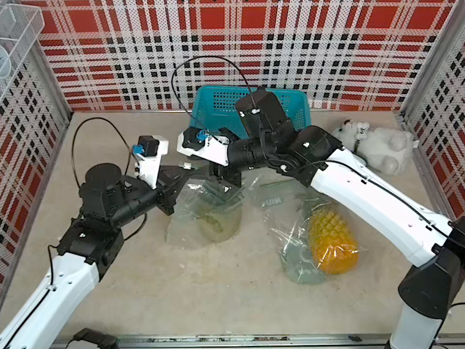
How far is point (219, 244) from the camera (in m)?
0.92
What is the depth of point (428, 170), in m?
1.15
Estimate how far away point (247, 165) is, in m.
0.62
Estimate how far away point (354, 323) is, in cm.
82.3
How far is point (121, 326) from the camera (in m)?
0.81
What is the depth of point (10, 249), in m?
0.95
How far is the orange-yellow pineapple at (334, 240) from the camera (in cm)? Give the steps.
True span ≈ 16.2 cm
Edge pixels: (323, 206), (345, 273)
Span in the image = √((345 − 323)² + (273 − 206)²) = 71 px
Focal length ≈ 360 px
Distance from the camera = focal length × true span ÷ span in the image = 360 × 16.2 ÷ 71 = 82.1 cm
